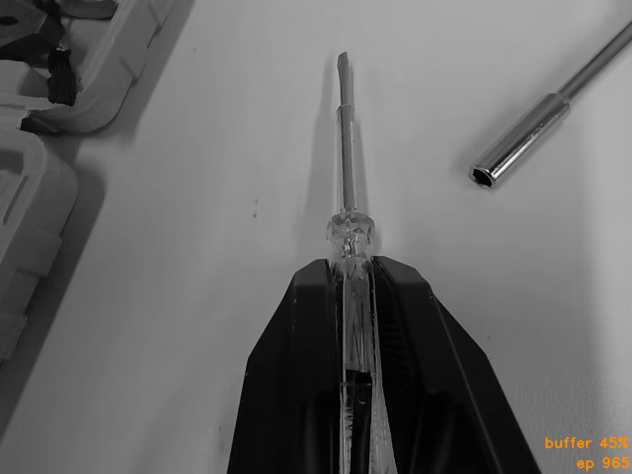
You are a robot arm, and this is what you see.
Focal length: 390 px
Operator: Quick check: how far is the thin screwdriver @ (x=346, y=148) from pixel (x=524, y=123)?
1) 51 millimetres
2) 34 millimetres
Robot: 1
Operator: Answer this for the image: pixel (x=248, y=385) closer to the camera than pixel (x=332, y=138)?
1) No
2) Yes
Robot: 2
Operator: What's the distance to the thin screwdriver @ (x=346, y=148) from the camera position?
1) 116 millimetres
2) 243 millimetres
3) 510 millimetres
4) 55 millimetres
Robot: 1
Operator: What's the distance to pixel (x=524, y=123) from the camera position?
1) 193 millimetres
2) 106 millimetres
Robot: 2
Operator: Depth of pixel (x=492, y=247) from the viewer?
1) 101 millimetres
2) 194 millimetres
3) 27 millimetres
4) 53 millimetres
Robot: 1
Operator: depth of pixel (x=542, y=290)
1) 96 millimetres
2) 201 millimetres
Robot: 1
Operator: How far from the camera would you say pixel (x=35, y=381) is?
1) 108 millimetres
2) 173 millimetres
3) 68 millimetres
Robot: 1
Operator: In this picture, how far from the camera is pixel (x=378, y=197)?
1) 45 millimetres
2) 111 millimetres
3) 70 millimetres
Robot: 2
